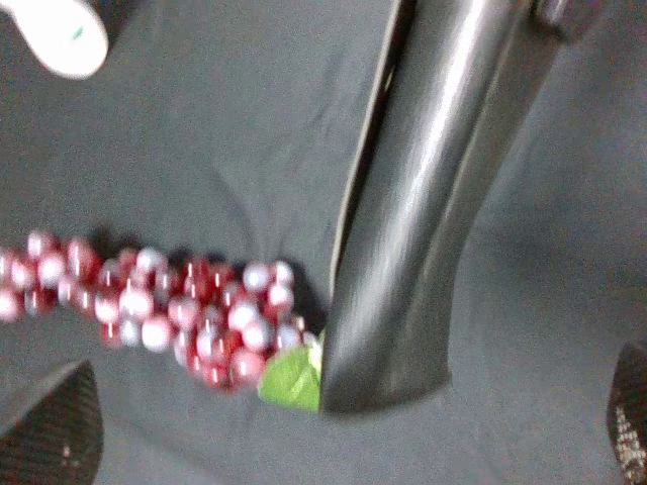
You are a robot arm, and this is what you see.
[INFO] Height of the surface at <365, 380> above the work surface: 0.232 m.
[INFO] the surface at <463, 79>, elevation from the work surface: 0.272 m.
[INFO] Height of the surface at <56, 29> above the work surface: 0.029 m.
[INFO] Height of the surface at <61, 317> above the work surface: 0.000 m.
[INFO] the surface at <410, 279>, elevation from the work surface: 0.245 m.
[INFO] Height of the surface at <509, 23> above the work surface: 0.277 m.
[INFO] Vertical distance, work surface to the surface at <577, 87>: 0.000 m.
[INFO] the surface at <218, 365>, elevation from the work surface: 0.051 m.
